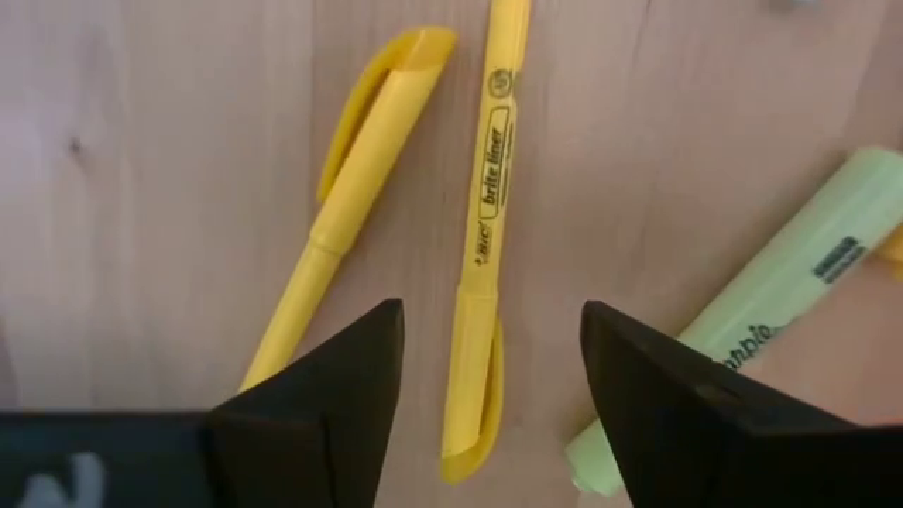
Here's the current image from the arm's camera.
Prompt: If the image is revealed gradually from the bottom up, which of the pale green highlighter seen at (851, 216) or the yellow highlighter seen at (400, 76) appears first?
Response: The pale green highlighter

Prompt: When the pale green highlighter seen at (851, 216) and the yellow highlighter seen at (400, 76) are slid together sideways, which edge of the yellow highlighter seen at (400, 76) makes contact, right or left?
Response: Right

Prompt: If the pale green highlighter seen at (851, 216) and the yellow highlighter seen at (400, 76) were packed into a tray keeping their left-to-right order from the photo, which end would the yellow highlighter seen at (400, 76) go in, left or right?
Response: Left

